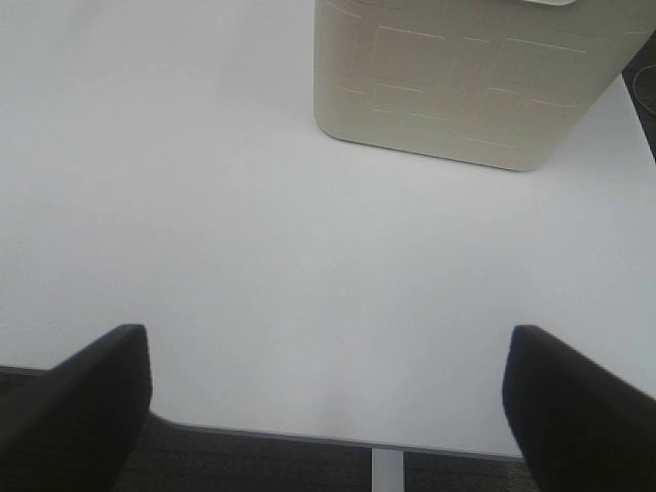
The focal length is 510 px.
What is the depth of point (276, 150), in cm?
45.3
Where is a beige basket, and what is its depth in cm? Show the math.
Pixel: (461, 82)
Edge pixels: (314, 85), (609, 85)
Size in the image = 609 − 314 = 295 px
Physical size ≈ 20.8 cm
Depth = focal length × physical size / size in the image = 510 × 20.8 / 295 = 36.0 cm
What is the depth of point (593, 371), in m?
0.10
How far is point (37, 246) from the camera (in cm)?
36.9
